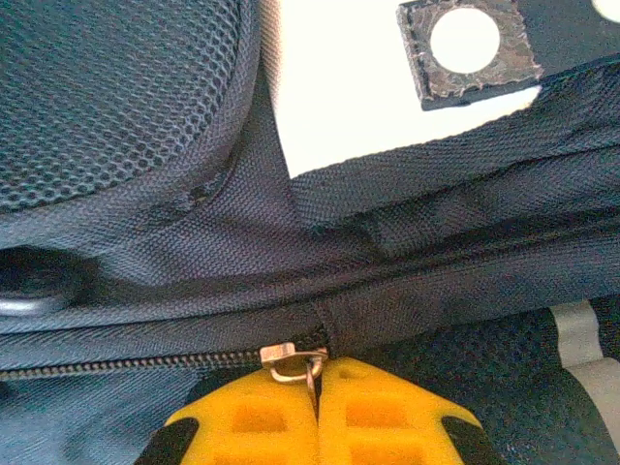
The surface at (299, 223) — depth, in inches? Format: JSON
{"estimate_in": 3.8}
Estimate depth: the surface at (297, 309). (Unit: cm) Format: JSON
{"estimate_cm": 9.2}
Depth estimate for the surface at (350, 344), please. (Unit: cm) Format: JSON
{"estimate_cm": 9.1}
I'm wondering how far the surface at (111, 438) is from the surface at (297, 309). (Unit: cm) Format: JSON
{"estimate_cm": 6.0}
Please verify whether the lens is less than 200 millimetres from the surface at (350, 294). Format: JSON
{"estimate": true}
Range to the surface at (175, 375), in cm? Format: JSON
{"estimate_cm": 9.5}
